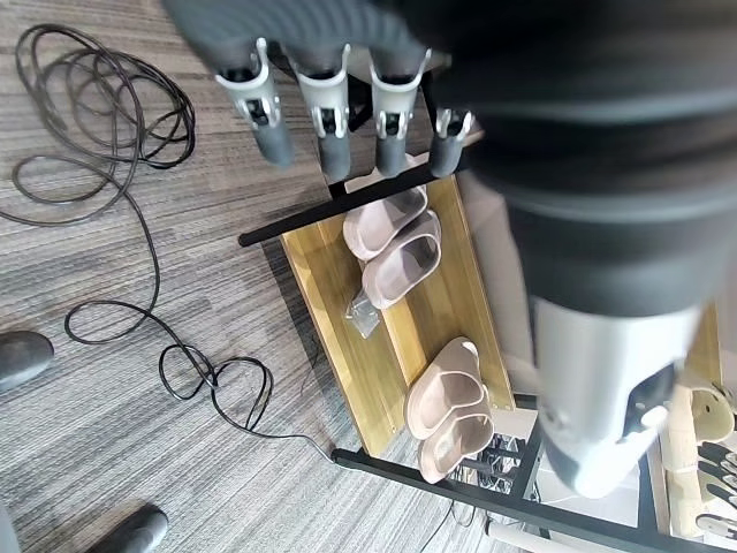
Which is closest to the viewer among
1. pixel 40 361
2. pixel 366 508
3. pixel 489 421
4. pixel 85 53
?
pixel 40 361

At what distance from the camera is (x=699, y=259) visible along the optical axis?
0.209ft

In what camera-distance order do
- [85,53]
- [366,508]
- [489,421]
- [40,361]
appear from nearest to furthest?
[40,361]
[85,53]
[489,421]
[366,508]

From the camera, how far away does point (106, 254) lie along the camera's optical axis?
57.4 centimetres

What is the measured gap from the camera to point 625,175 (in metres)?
0.055

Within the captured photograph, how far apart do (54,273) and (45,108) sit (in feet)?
0.790

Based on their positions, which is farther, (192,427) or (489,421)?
(489,421)

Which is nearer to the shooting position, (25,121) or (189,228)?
(25,121)

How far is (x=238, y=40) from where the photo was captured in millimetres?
76

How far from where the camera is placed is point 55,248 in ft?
1.725

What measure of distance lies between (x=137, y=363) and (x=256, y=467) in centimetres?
32.2

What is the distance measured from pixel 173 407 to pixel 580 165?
0.734 meters

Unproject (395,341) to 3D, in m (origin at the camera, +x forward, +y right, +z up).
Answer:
(0.687, 0.035, -0.083)

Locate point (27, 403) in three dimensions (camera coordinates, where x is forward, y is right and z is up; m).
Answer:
(0.493, -0.482, -0.145)

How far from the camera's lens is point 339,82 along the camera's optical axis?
121mm

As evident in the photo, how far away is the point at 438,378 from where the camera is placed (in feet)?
2.406

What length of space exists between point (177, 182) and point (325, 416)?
24.05 inches

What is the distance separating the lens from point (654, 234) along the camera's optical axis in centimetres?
6.0

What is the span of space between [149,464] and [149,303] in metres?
0.270

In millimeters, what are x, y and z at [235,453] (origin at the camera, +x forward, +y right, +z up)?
(721, -283, -310)

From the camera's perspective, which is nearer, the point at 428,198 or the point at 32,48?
the point at 32,48

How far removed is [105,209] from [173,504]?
50.9 centimetres

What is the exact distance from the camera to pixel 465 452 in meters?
0.751
